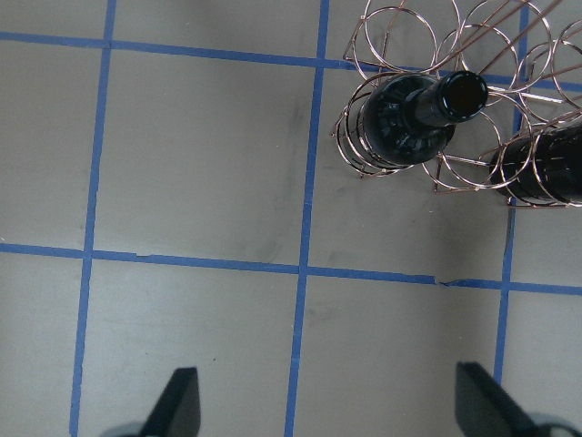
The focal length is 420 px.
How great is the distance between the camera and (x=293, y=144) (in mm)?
479

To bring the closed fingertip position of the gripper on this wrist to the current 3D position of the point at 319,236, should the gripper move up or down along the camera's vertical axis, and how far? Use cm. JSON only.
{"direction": "up", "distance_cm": 3.7}

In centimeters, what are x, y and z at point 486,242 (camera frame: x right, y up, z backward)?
(21.9, -3.1, -48.5)

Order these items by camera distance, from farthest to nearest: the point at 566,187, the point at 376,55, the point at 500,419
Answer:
the point at 376,55 > the point at 566,187 > the point at 500,419

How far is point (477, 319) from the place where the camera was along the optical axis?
485mm

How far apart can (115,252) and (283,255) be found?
190mm

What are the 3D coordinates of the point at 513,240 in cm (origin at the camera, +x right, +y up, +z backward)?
(25.1, -2.9, -48.6)

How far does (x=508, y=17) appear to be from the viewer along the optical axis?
0.479 metres

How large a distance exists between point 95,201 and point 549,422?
58.3cm

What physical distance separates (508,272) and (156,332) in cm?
41.0

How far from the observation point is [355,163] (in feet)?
1.566

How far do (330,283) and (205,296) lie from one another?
14.3 cm

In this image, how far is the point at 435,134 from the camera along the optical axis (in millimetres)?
311

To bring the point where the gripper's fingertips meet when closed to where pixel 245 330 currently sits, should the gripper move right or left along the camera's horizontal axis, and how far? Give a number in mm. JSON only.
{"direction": "left", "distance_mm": 68}

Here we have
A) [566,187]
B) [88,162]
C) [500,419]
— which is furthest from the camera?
[88,162]

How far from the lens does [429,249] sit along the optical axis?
48.4cm

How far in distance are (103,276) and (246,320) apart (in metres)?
0.169

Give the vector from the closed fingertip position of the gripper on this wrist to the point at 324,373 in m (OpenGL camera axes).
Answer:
(0.021, -0.121, -0.322)

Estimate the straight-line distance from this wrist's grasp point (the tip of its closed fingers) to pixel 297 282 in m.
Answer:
0.321

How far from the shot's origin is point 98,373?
0.474 meters

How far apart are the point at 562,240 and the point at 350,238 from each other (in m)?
0.248

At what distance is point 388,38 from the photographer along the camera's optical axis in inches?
18.96

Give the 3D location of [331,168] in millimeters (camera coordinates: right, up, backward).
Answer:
(40, 53, -480)

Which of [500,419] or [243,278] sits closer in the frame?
[500,419]

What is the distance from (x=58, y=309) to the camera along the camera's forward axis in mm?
473

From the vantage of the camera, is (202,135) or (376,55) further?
(202,135)

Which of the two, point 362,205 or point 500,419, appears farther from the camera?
point 362,205
